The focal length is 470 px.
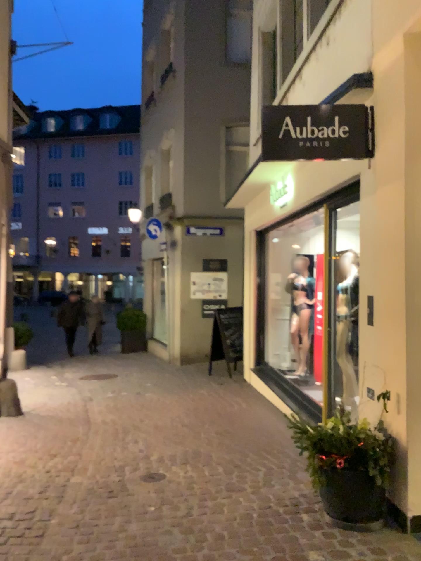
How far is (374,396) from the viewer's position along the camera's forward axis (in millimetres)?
2906

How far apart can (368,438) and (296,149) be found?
190 cm

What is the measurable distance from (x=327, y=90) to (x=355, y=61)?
0.66 metres

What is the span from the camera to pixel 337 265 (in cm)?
452

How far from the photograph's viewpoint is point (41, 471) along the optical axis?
3730 millimetres

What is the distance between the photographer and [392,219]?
9.21 feet

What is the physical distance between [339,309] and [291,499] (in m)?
1.87

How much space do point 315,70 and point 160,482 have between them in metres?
3.76

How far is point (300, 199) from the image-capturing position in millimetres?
4883

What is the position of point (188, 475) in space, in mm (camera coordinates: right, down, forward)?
(-162, 1550, 3600)

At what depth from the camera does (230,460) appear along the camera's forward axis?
3.91m

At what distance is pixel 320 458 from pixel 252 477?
2.91 ft

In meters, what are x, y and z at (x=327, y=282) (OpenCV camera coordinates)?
(1.15, 0.08, 4.61)

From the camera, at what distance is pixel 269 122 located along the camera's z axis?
326cm

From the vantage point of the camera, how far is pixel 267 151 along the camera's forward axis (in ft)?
10.6

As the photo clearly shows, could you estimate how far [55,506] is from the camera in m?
3.10

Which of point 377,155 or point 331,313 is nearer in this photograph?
point 377,155

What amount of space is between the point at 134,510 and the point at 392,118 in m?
2.93

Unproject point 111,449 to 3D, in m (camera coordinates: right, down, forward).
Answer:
(-0.89, 1.60, 4.26)
